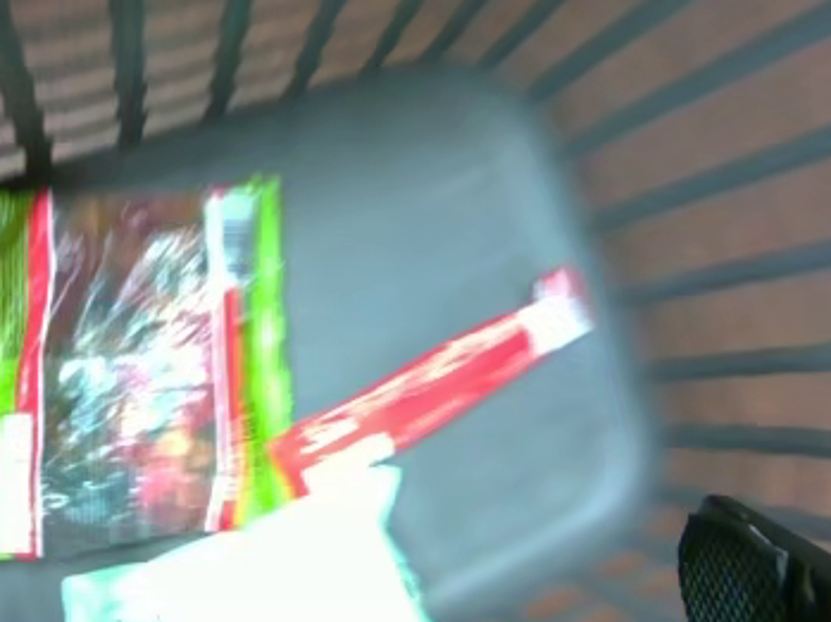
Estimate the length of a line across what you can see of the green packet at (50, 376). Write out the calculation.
Actual size: about 14.3 cm
Edges: (45, 193), (55, 557)
Size in pixels = sqrt((55 - 45)^2 + (557 - 193)^2) = 364 px
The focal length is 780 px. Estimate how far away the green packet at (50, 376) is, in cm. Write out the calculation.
Distance = focal length * actual size / size in pixels = 780 * 14.3 / 364 = 30.6 cm
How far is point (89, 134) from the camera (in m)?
0.290
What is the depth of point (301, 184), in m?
0.343
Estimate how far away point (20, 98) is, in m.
0.245
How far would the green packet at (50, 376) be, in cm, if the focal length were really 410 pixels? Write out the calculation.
Distance = focal length * actual size / size in pixels = 410 * 14.3 / 364 = 16.1 cm
